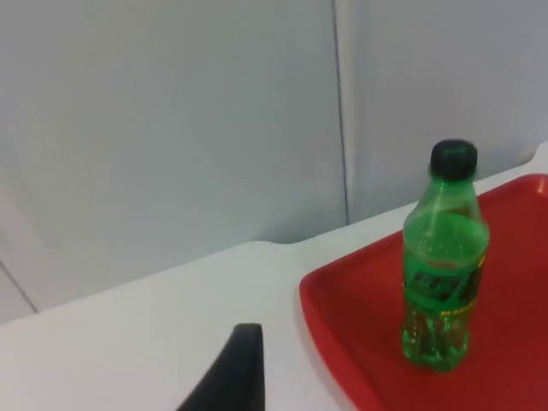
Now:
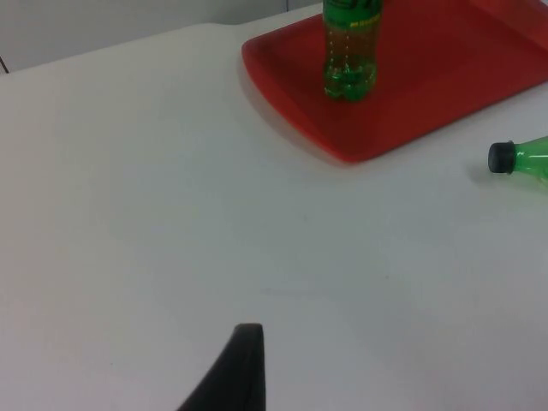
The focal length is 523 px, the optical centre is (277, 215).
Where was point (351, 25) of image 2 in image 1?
[441, 313]
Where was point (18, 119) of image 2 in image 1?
[42, 386]
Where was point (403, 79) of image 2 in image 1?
[502, 337]
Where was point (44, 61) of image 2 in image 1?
[78, 297]
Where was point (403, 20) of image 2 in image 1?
[490, 242]
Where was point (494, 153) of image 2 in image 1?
out of view
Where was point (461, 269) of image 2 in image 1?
out of view
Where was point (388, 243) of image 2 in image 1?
out of view
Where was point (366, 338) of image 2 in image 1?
out of view
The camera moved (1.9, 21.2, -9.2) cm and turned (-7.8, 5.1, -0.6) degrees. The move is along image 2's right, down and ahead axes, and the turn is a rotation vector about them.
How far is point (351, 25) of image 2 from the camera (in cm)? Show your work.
Same point in image 1: (441, 313)
Lens distortion: small
Without the rotation = (441, 313) rotated by (7.8, -5.1, 0.6) degrees = (388, 241)
Parallax in y = 241 − 25 = 216 px
Pixels from centre = 241 − 215 = 26 px
Depth = (focal length × move down − pixels from centre × move ahead) ÷ parallax = (523 × 21.2 − 26 × (-9.2)) ÷ 216 = (11087.6 − (-239.2)) ÷ 216 = 11326.8 ÷ 216 = 52.4 cm
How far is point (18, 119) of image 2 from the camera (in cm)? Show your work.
Same point in image 1: (42, 386)
Lens distortion: small
Without the rotation = (42, 386) rotated by (7.8, -5.1, 0.6) degrees = (-8, 313)
Parallax in y = 313 − 119 = 194 px
Pixels from centre = 313 − 215 = 98 px
Depth = (focal length × move down − pixels from centre × move ahead) ÷ parallax = (523 × 21.2 − 98 × (-9.2)) ÷ 194 = (11087.6 − (-901.6)) ÷ 194 = 11989.2 ÷ 194 = 61.8 cm
